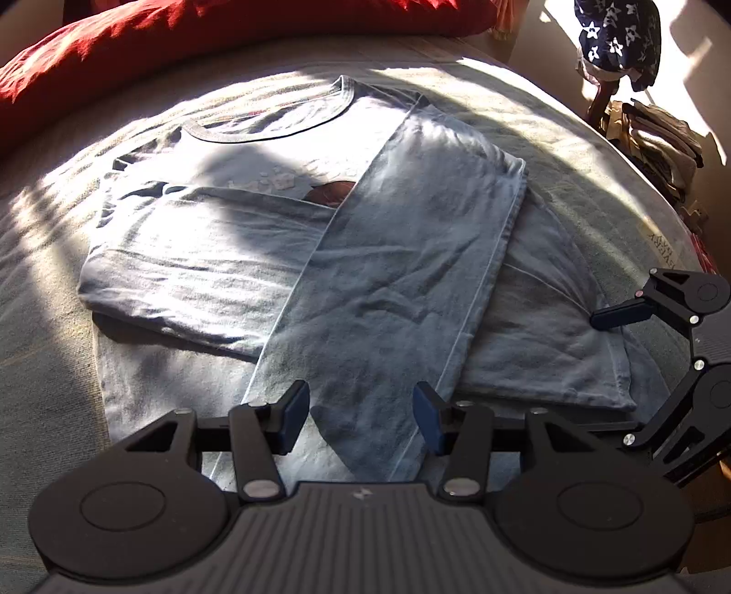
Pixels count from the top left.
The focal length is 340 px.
Prompt: nearer the camera? the spot at pixel x=129, y=432 or the spot at pixel x=347, y=135
Response: The spot at pixel x=129, y=432.

Prompt: Which is farther away in this picture, the spot at pixel x=276, y=180 or the spot at pixel x=191, y=112?
Response: The spot at pixel x=191, y=112.

Prompt: Quick one: depth of the spot at pixel x=387, y=405?
Response: About 16.8 centimetres.

Prompt: what depth is the spot at pixel x=648, y=345 at
Response: About 21.7 centimetres.

Prompt: How far does the spot at pixel x=489, y=243 lie from the point of view of this shot?
Response: About 22.9 centimetres.

